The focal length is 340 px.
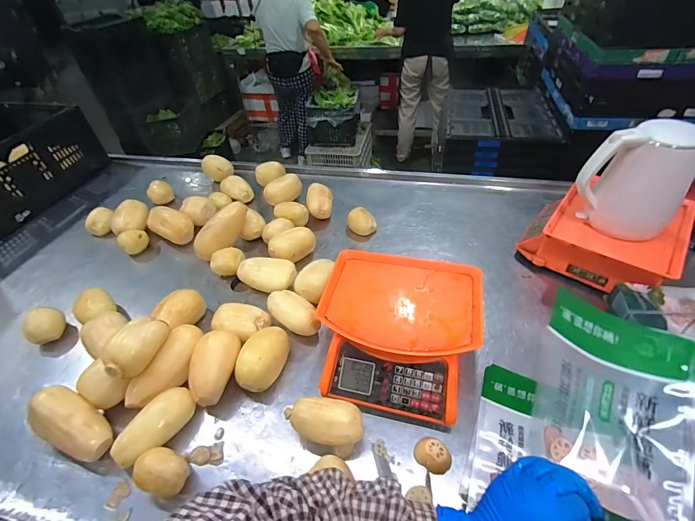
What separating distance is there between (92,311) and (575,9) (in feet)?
5.735

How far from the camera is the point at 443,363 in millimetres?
575

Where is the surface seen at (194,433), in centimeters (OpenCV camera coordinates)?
(-27.6, 31.1, 61.8)

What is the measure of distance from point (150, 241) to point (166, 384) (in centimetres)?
51.1

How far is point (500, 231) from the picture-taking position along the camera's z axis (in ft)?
2.982

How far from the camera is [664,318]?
622 mm

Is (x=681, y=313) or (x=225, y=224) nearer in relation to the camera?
(x=681, y=313)

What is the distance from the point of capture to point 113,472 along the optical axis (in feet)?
1.885

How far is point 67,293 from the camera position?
2.830 feet

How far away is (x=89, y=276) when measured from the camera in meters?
0.897

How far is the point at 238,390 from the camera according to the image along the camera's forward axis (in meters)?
0.642

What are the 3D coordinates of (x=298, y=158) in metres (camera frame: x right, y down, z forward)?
(-0.396, -0.830, 2.784)

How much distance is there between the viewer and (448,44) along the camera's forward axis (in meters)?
2.067

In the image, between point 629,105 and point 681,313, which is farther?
point 629,105

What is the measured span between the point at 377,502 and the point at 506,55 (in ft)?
9.131

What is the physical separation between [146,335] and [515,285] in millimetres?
763

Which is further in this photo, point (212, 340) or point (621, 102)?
point (621, 102)

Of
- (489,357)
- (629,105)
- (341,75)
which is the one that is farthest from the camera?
(341,75)

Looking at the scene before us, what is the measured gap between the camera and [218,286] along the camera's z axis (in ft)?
2.796

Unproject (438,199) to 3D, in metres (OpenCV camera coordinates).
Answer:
(0.272, -0.181, 1.024)

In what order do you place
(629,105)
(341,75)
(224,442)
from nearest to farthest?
(224,442) < (629,105) < (341,75)

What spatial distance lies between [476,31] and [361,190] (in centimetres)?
198.7

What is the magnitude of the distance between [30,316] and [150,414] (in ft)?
1.379
